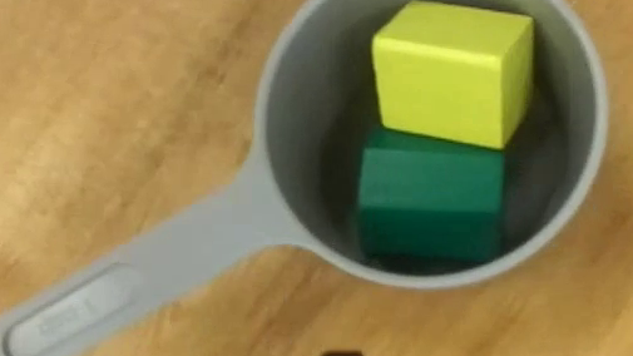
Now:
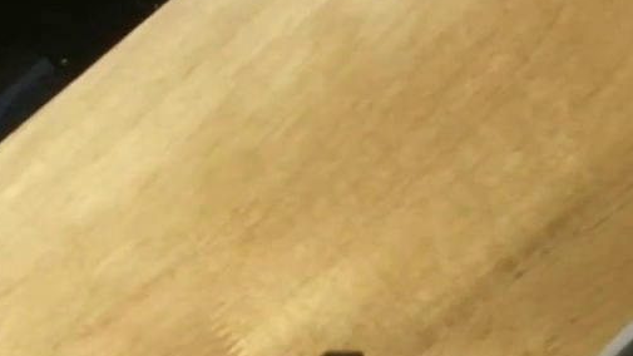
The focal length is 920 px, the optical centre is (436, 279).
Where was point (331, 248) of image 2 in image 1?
[45, 110]
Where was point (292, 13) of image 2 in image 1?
out of view
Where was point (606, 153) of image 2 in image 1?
out of view
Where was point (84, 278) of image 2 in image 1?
out of view
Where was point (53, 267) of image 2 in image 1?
out of view
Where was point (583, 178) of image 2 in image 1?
out of view
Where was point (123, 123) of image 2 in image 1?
out of view
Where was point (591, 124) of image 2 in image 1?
out of view
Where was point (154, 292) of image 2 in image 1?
out of view
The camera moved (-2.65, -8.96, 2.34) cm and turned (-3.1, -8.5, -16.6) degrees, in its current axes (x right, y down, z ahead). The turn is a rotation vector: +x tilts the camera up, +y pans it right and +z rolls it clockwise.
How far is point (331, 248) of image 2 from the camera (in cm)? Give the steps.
Same point in image 1: (45, 110)
Lens distortion: small
With the camera's turn undone = (45, 110) rotated by (3.1, 8.5, 16.6) degrees = (260, -15)
Parallax in y = -15 - 248 = -263 px
Pixels from centre = -15 - 279 = -294 px
Depth = (focal length * move down - pixels from centre * move ahead) / parallax = (920 * (-8.96) - (-294) * 2.34) / (-263) = (-8243.2 - (-687.96)) / (-263) = -7555.24 / (-263) = 28.7 cm
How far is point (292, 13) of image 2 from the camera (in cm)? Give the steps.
Same point in image 1: out of view, so can't triangulate
Depth by eye: about 29.8 cm
